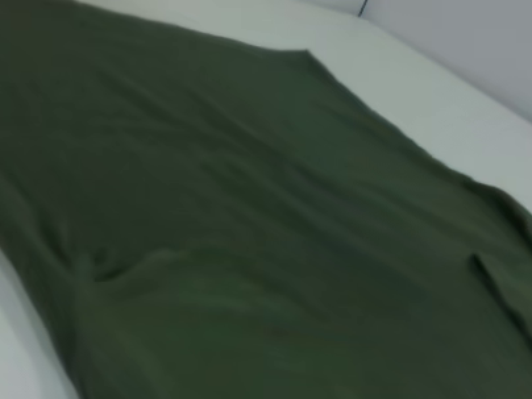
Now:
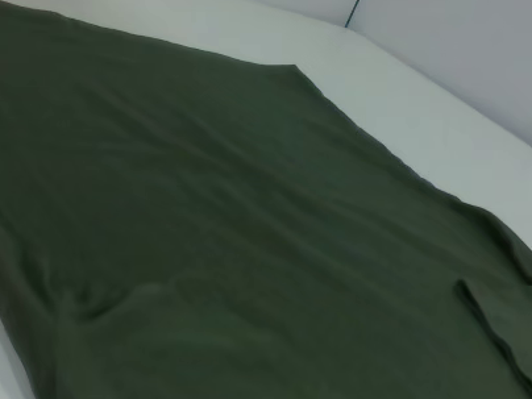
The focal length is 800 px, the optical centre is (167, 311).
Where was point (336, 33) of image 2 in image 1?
[349, 22]
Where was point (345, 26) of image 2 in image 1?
[358, 16]
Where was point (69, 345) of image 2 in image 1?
[86, 303]
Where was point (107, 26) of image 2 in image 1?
[121, 12]
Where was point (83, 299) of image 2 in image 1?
[100, 262]
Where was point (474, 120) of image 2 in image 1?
[488, 106]
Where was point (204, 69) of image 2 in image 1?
[218, 53]
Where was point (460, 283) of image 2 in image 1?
[473, 257]
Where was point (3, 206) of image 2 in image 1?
[21, 175]
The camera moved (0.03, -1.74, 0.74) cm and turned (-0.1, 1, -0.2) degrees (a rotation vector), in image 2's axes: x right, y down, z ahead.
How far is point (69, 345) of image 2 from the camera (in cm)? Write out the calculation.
Match in image 1: (86, 303)
Lens distortion: small
Without the rotation = (86, 303) rotated by (0.1, -1, 0.2) degrees = (72, 301)
Shift in y = 301 - 345 = -44 px
Pixels from centre = 301 - 311 = -10 px
Depth = (focal length · move down - pixels from centre · move ahead) / shift = (800 · (-1.74) - (-10) · 0.74) / (-44) = (-1392 - (-7.4)) / (-44) = -1384.6 / (-44) = 31.5 cm
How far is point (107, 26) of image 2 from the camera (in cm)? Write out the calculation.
Match in image 1: (121, 12)
Lens distortion: small
Without the rotation = (121, 12) rotated by (0.1, -1, 0.2) degrees = (108, 10)
Shift in y = 10 - 26 = -16 px
Pixels from centre = 10 - 311 = -301 px
Depth = (focal length · move down - pixels from centre · move ahead) / shift = (800 · (-1.74) - (-301) · 0.74) / (-16) = (-1392 - (-222.74)) / (-16) = -1169.26 / (-16) = 73.1 cm
